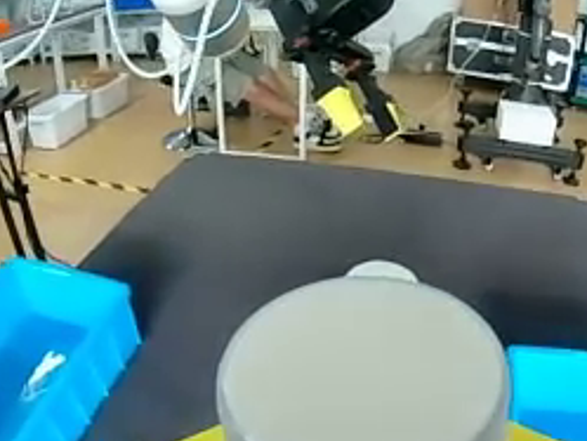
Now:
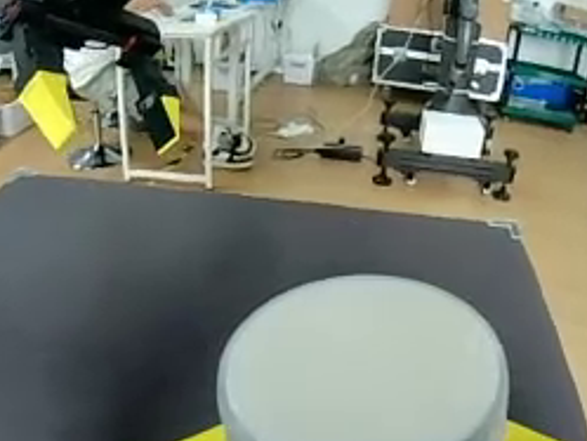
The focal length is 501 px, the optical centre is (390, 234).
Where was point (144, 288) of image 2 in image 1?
[343, 240]
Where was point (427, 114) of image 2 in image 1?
[503, 103]
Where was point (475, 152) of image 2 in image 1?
[547, 140]
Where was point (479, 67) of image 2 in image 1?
[550, 59]
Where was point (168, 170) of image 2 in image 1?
[263, 152]
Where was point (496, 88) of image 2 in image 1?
[564, 78]
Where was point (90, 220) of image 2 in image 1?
[279, 191]
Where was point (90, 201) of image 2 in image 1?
[272, 176]
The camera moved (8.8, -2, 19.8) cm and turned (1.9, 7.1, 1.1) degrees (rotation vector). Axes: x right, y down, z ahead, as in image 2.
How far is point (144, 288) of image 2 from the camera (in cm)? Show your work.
In image 1: (343, 240)
Lens distortion: too large to triangulate
Depth by eye: about 41.5 cm
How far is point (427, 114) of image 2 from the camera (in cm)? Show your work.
In image 1: (503, 103)
Lens distortion: too large to triangulate
Depth by eye: about 231.8 cm
